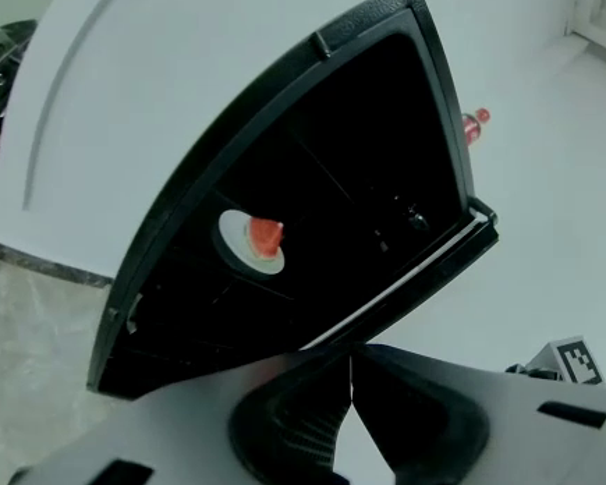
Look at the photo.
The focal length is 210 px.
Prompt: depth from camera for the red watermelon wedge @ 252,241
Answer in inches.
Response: 15.4 inches

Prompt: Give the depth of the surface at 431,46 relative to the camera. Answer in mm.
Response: 122 millimeters

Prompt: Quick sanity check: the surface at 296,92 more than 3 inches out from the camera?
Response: yep

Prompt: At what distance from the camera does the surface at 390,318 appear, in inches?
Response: 13.8 inches

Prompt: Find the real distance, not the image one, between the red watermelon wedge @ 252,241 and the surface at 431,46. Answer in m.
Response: 0.376 meters

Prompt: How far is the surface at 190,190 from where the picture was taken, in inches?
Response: 6.9 inches

